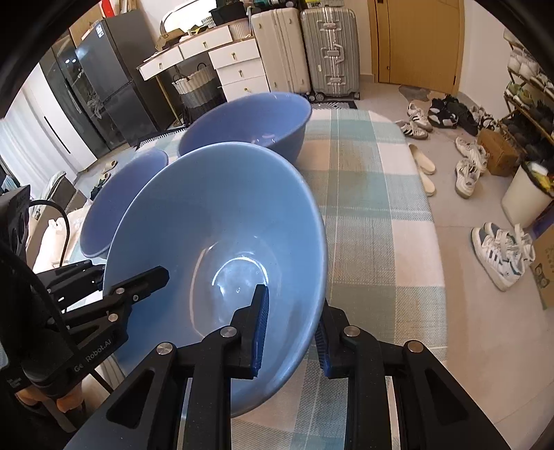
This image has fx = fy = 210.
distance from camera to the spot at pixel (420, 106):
1070 mm
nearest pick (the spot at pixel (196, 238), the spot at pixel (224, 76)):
The spot at pixel (196, 238)
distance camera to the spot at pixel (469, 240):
563 mm
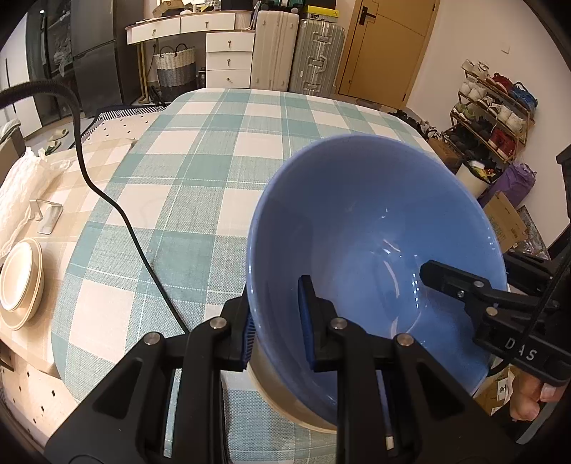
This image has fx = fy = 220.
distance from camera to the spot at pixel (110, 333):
150 mm
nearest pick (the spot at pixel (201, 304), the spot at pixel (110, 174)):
The spot at pixel (201, 304)
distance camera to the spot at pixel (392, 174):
149 mm
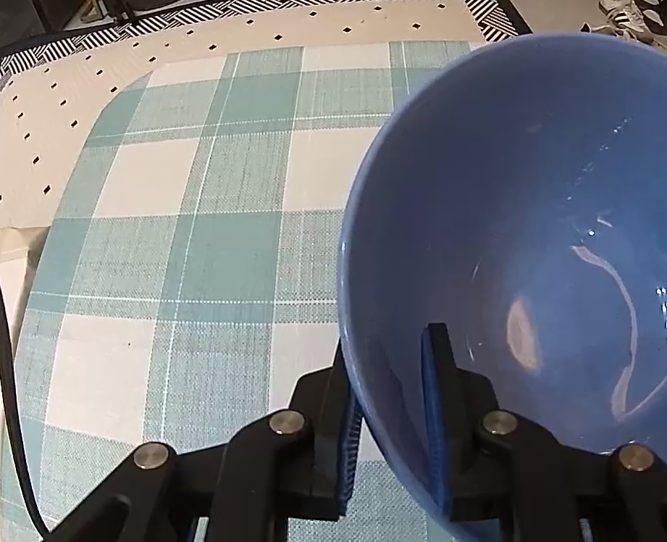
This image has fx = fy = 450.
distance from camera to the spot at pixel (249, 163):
322 mm
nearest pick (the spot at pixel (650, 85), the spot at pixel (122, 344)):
The spot at pixel (650, 85)
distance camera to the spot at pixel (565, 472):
60 mm
